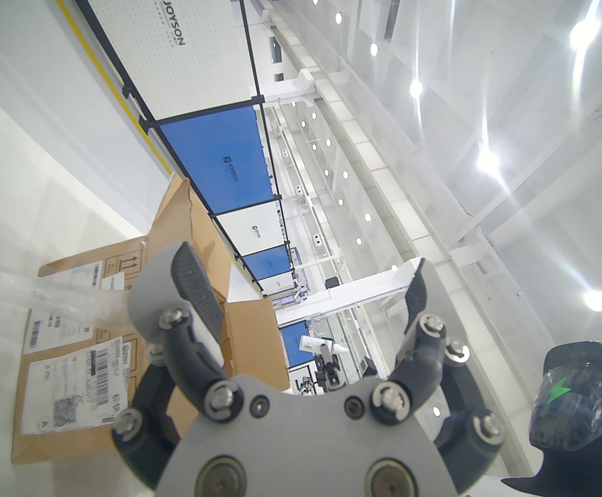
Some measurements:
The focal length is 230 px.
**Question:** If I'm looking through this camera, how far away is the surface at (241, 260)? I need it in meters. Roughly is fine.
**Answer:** 4.58 meters

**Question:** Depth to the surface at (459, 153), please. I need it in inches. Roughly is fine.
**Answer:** 167 inches

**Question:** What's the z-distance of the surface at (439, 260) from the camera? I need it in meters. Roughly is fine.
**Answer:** 4.98 meters

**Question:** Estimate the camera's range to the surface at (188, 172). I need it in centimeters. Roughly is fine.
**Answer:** 265 centimeters

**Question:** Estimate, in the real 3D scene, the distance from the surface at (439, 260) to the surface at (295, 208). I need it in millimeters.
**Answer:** 4263 millimeters

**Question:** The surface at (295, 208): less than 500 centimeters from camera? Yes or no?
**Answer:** no

